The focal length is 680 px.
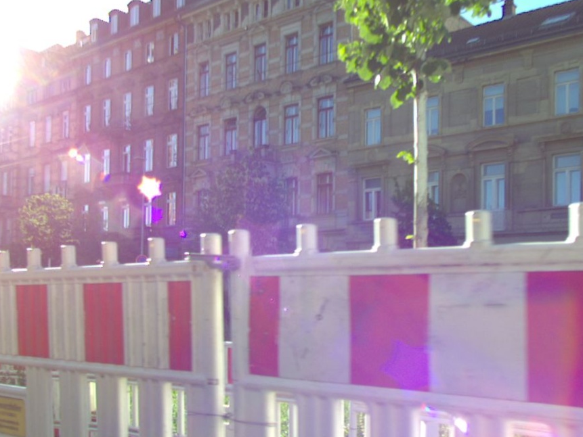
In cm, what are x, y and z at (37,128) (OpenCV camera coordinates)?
(-91, -31, 239)

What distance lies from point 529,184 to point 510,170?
101cm

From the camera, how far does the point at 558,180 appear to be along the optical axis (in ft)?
94.6

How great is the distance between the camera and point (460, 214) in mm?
30674

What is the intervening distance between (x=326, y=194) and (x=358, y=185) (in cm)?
218

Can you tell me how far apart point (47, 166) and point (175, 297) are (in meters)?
17.6

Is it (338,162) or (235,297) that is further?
(235,297)

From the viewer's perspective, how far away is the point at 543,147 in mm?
28688

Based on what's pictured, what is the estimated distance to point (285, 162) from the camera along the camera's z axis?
36891mm

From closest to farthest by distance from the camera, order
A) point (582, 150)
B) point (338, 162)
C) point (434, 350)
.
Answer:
point (434, 350)
point (582, 150)
point (338, 162)

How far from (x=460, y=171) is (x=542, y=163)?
3.56 metres

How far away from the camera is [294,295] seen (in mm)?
35895

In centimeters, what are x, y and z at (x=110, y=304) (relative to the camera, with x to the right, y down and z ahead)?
(-1246, 579, 4560)

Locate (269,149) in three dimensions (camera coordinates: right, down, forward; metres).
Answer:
(-1.25, -3.71, 37.86)

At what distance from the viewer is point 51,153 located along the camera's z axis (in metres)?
51.7

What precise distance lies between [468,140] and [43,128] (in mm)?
29843

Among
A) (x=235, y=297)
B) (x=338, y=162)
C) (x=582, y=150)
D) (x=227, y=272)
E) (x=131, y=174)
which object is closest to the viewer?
(x=582, y=150)

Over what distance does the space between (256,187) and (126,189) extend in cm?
2815

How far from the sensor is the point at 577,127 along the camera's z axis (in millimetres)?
28124

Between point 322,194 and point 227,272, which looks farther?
point 322,194

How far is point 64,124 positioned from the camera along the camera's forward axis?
2.31m

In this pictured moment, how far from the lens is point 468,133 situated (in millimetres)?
30897

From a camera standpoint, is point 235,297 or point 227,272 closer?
point 227,272
